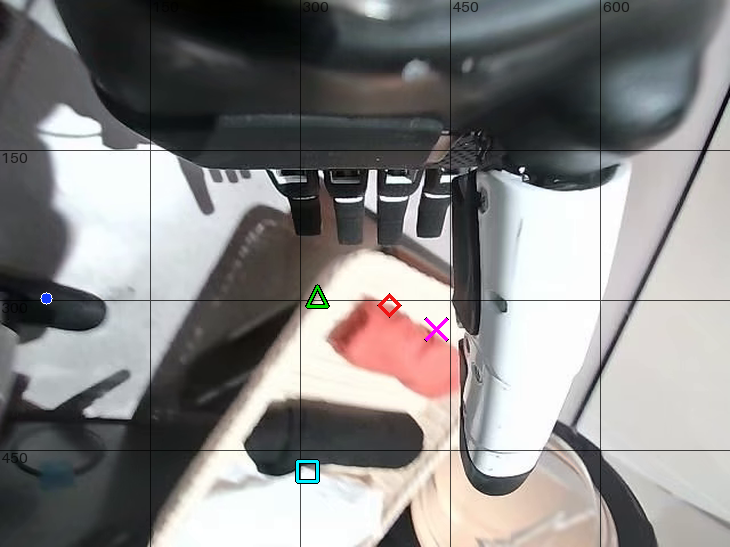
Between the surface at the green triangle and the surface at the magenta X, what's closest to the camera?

the surface at the green triangle

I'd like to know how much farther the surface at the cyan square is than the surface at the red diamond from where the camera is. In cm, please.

6.1 cm

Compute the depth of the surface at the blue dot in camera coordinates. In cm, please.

43.9 cm

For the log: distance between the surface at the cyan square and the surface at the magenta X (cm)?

21.1 cm

